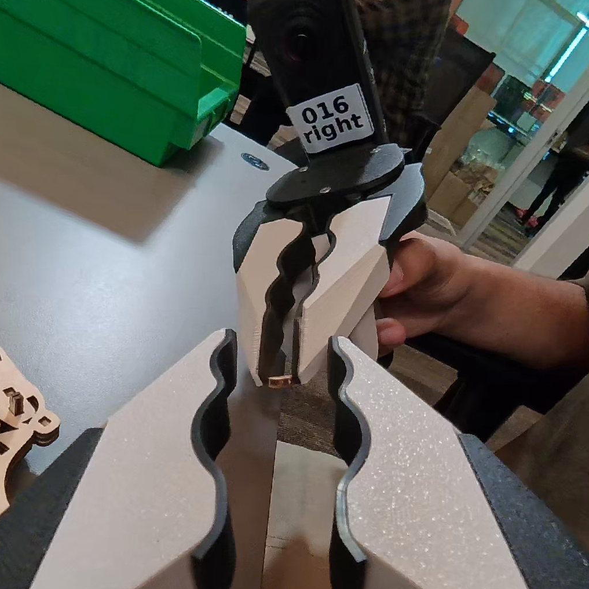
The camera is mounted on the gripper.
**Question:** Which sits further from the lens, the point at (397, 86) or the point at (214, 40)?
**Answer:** It would be the point at (397, 86).

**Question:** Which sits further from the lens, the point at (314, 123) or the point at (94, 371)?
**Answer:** It would be the point at (314, 123).

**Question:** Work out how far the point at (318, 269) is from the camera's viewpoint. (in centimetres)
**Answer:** Its depth is about 18.7cm.

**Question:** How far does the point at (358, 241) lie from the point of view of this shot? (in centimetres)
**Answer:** Close to 19.4cm.

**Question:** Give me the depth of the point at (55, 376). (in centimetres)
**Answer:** Close to 19.5cm.

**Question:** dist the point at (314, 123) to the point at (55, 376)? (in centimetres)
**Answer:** Close to 18.0cm.

